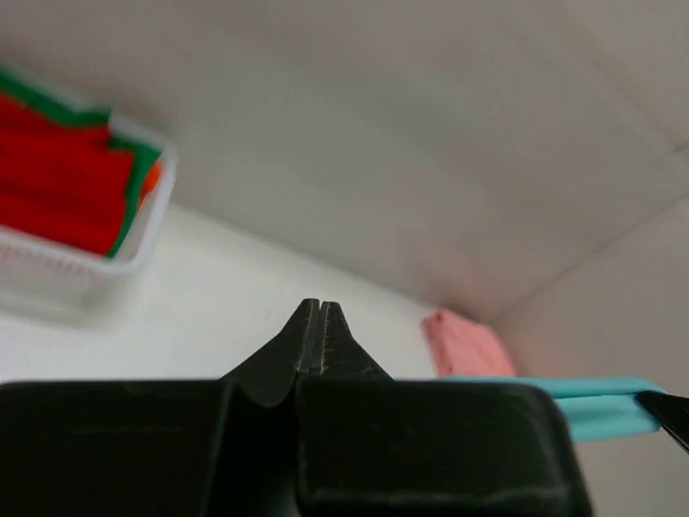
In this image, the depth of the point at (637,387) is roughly 46.7 centimetres.
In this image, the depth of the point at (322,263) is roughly 85.0 centimetres.
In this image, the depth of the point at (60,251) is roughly 50.0 centimetres.
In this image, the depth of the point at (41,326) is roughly 48.0 centimetres.
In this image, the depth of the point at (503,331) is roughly 104.3 centimetres.
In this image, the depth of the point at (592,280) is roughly 89.0 centimetres.
